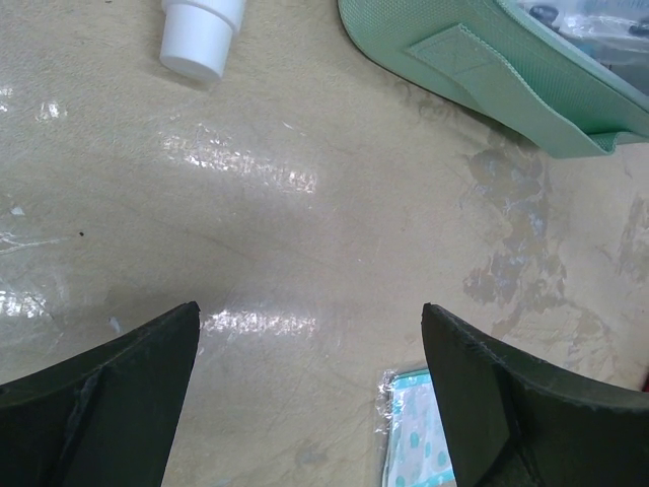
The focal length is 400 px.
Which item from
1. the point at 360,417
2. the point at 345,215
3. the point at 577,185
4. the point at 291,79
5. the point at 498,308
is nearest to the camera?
the point at 291,79

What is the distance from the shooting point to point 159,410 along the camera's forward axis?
4.40 inches

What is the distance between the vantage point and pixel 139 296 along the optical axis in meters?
0.176

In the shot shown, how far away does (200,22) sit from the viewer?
0.493 ft

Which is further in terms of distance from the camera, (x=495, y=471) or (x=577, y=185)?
(x=577, y=185)

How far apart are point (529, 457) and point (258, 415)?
168 mm

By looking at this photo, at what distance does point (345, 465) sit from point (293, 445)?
0.042 m

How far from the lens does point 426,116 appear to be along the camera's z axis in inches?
9.61

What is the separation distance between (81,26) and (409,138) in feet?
0.559

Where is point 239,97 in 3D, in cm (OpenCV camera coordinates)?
(-4.4, -7.1, 18.8)

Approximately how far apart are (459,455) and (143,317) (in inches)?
5.57

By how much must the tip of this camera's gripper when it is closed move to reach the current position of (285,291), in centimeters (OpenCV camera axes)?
(-1.6, 0.0, 6.3)

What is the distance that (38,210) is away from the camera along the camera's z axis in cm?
15.4

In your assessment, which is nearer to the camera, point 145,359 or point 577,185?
point 145,359

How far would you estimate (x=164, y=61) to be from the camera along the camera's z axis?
15.9 centimetres

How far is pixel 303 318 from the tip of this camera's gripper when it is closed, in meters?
0.072

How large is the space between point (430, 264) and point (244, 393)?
13.9cm

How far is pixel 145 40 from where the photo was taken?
165mm

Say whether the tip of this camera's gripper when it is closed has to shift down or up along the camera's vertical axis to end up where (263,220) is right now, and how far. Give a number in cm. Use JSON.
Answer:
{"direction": "up", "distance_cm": 3.8}

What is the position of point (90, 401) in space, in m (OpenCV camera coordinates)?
(-0.049, 0.031, 0.079)

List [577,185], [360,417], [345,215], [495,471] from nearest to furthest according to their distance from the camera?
[495,471], [345,215], [360,417], [577,185]

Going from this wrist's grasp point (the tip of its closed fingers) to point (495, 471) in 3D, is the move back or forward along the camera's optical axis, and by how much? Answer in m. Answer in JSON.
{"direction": "back", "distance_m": 0.062}

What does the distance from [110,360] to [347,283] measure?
0.153 m

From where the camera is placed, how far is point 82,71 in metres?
0.156

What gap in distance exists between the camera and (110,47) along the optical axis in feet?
0.523

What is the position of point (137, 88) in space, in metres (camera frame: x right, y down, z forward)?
(-0.082, -0.067, 0.166)

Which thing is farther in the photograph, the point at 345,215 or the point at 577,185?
the point at 577,185
